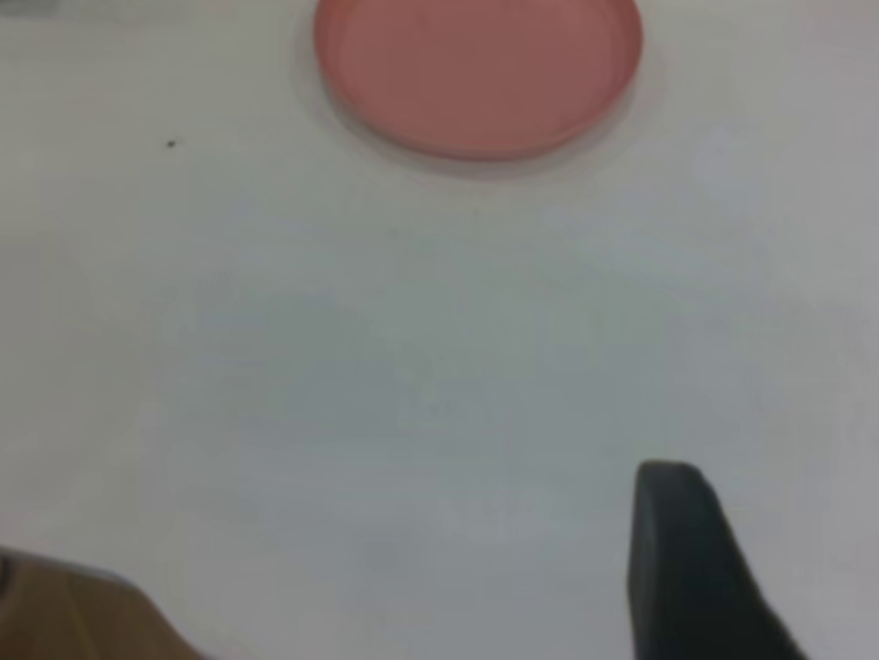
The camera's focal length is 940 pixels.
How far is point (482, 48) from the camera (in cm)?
59.1
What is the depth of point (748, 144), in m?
0.556
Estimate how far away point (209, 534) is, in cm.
43.5
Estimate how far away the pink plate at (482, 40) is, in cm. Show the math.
Actual size ≈ 20.1 cm
Edges: (315, 40), (641, 40)
Size in pixels = 641 - 315 = 326 px
Distance = focal length · actual size / size in pixels = 940 · 20.1 / 326 = 58.0 cm
